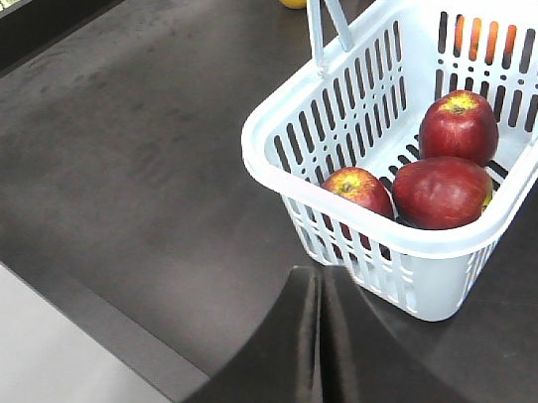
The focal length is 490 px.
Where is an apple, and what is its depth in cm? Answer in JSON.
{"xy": [440, 192], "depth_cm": 37.1}
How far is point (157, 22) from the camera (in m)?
0.826
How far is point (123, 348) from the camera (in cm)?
38.5
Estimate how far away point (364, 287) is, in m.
0.400
